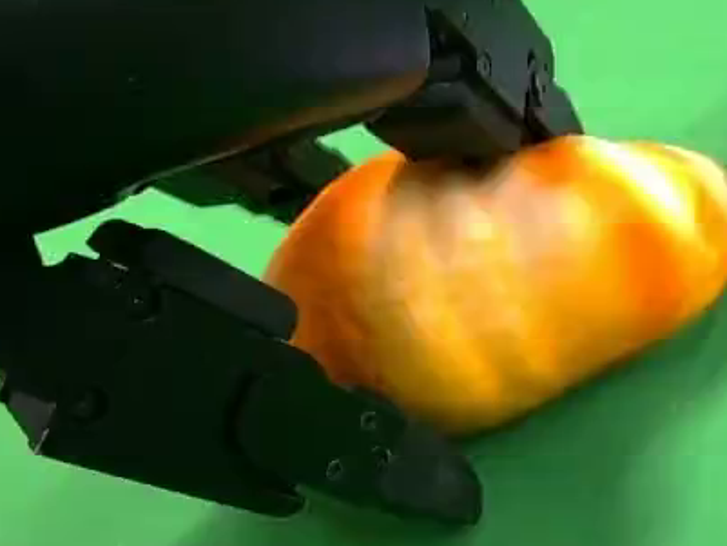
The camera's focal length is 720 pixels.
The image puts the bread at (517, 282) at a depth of 0.123 m.
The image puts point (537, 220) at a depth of 0.125 m.
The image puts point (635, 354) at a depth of 0.143 m.
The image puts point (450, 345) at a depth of 0.124 m.
